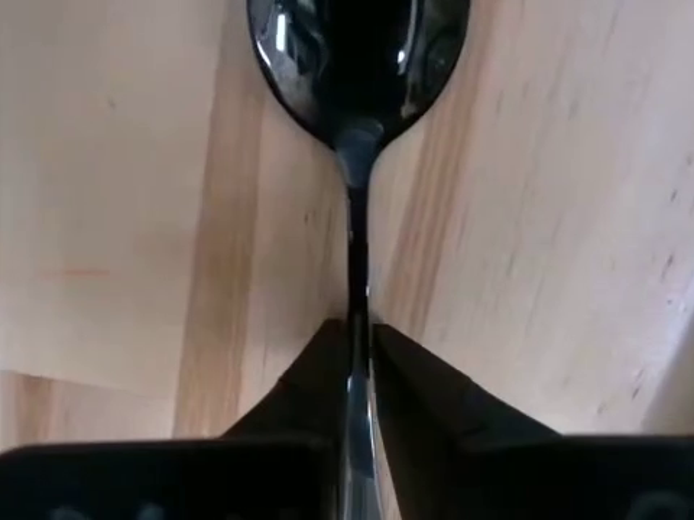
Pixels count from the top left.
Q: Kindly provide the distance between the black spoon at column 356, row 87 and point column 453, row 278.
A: 4.4cm
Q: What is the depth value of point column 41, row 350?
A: 10.0cm
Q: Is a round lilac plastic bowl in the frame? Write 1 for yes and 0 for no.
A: 0
